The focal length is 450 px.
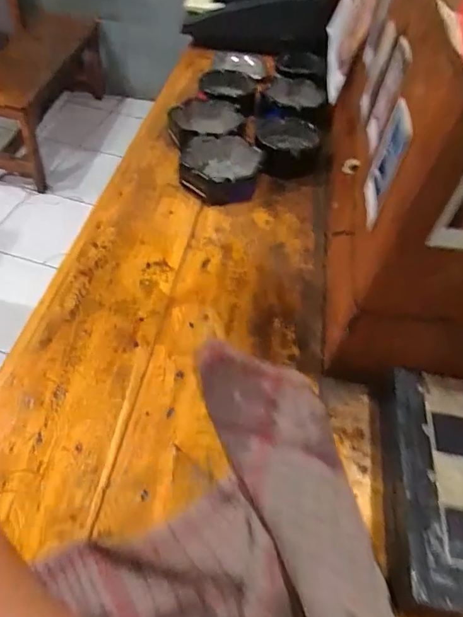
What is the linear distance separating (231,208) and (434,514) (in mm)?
428

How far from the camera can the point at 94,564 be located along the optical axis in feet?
1.068

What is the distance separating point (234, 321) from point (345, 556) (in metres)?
0.243

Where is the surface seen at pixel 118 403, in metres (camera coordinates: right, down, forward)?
(-0.107, 0.088, 0.422)

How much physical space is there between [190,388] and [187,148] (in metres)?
0.374

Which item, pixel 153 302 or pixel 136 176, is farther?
pixel 136 176

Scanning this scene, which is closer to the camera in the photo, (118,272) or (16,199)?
(118,272)

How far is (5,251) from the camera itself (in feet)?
5.821

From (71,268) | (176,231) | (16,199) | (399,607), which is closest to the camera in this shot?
(399,607)

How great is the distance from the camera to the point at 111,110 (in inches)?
101.58

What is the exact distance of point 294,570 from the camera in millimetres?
327

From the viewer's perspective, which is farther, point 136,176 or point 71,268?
point 136,176

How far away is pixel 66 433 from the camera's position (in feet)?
1.306

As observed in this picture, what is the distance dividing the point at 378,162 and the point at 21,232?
1780 mm

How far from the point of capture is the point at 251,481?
371 mm

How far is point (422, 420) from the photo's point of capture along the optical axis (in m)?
0.396

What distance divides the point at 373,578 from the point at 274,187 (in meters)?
0.497

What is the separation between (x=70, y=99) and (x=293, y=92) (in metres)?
2.134

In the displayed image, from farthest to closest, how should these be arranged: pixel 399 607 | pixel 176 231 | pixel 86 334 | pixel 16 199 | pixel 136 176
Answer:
pixel 16 199 → pixel 136 176 → pixel 176 231 → pixel 86 334 → pixel 399 607

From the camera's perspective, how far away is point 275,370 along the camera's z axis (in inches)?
17.28

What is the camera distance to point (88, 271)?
521 mm

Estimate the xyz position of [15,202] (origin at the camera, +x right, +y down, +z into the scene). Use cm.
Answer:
(-95.1, -46.7, 192.7)

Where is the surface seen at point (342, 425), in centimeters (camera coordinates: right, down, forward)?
(10.4, 10.9, 43.1)
